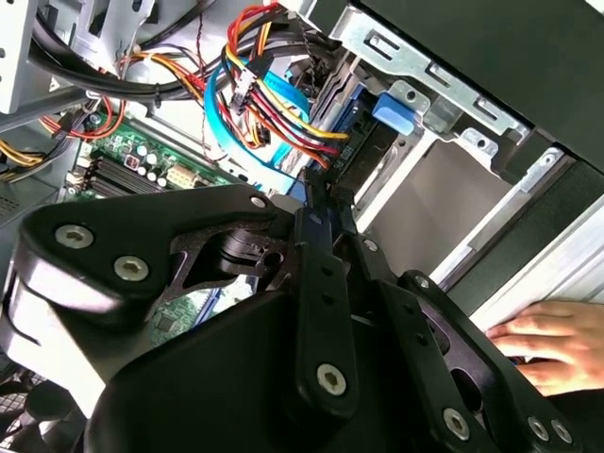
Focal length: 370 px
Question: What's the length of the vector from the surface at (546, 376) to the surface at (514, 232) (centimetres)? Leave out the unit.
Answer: 28.6

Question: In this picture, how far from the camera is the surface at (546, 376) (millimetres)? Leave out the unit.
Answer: 353

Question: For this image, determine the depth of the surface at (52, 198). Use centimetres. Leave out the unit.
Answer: 32.8

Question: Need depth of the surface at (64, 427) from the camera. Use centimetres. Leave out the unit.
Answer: 30.4

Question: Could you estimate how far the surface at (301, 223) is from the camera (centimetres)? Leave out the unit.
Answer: 11.4

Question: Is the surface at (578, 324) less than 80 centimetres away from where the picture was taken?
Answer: Yes

